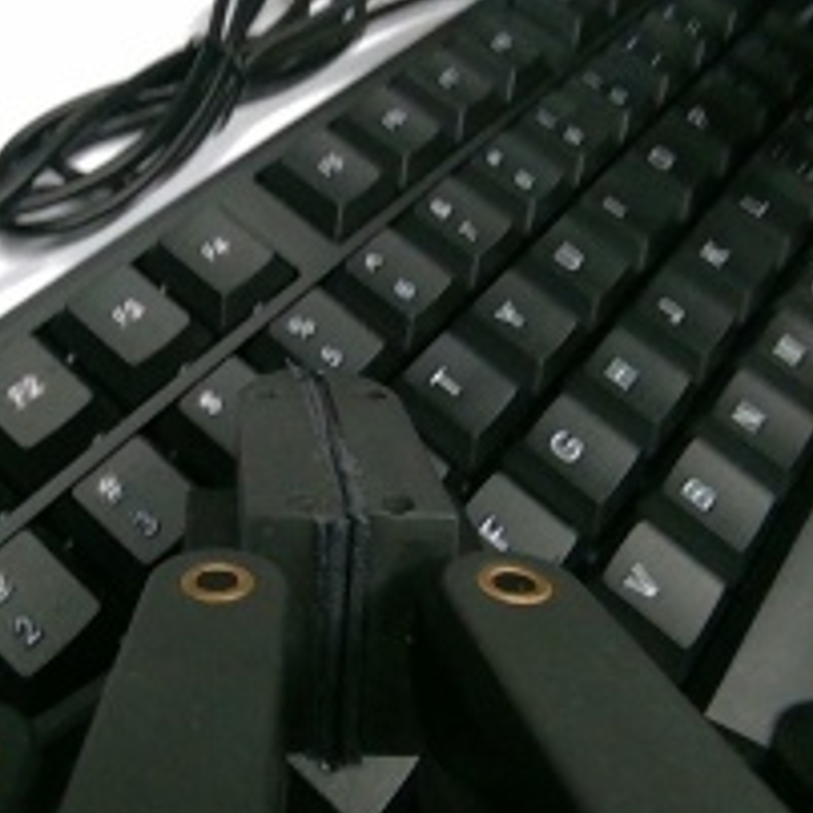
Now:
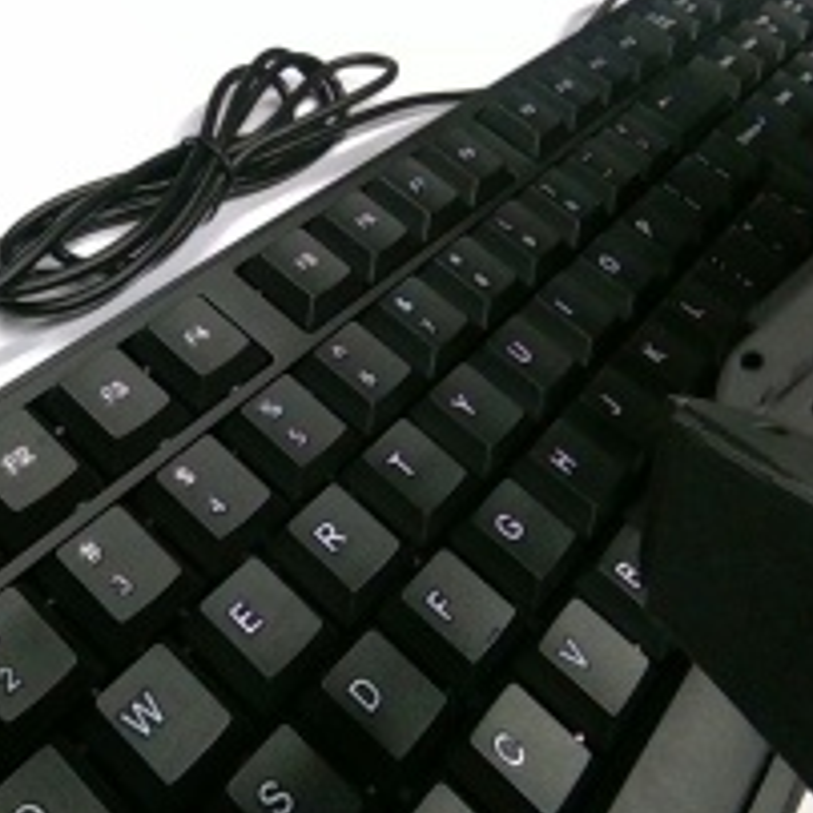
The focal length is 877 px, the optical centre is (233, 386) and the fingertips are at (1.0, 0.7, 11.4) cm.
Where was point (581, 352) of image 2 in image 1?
[635, 256]
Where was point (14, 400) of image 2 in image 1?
[19, 327]
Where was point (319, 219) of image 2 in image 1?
[344, 119]
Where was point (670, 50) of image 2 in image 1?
out of view
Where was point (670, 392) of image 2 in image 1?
[737, 296]
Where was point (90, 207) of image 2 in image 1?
[90, 118]
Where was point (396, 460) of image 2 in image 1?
[440, 378]
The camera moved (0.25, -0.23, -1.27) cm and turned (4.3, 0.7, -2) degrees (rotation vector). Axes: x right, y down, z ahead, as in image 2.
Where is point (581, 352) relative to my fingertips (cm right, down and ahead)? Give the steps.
Same point in image 1: (635, 256)
Lens distortion: small
With the camera's turn undone = (635, 256) rotated by (-4.3, -0.7, 2) degrees = (622, 337)
Shift in x = 622 − 581 = 41 px
Pixels from centre = 622 − 233 = 389 px
Depth = (focal length × move right − pixels from centre × move ahead) ÷ shift = (877 × 0.25 − 389 × (-1.27)) ÷ 41 = (219.25 − (-494.03)) ÷ 41 = 713.28 ÷ 41 = 17.4 cm
Right of the camera = (x − centre x) × depth ÷ focal length = (581 − 233) × 17.4 ÷ 877 = 6.9 cm
Down from the camera = (y − centre y) × depth ÷ focal length = (352 − 386) × 17.4 ÷ 877 = -0.7 cm
From the fingertips = (right, down, depth) − fingertips = (6.9, -0.7, 17.4) − (1.0, 0.7, 11.4) = (5.9, -1.4, 6.0) cm
Between the fingers? no
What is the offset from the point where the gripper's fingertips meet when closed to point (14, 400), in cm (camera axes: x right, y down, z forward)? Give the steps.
Same point in image 1: (19, 327)
Lens distortion: small
With the camera's turn undone = (19, 327) rotated by (-4.3, -0.7, 2) degrees = (9, 385)
Shift in y = 385 − 400 = -15 px
Pixels from centre = 385 − 386 = -1 px
Depth = (focal length × move down − pixels from centre × move ahead) ÷ shift = (877 × (-0.23) − (-1) × (-1.27)) ÷ (-15) = (-201.71 − 1.27) ÷ (-15) = -202.98 ÷ (-15) = 13.5 cm
Right of the camera = (x − centre x) × depth ÷ focal length = (14 − 233) × 13.5 ÷ 877 = -3.4 cm
Down from the camera = (y − centre y) × depth ÷ focal length = (400 − 386) × 13.5 ÷ 877 = 0.2 cm
From the fingertips = (right, down, depth) − fingertips = (-3.4, 0.2, 13.5) − (1.0, 0.7, 11.4) = (-4.4, -0.5, 2.1) cm
Between the fingers? no
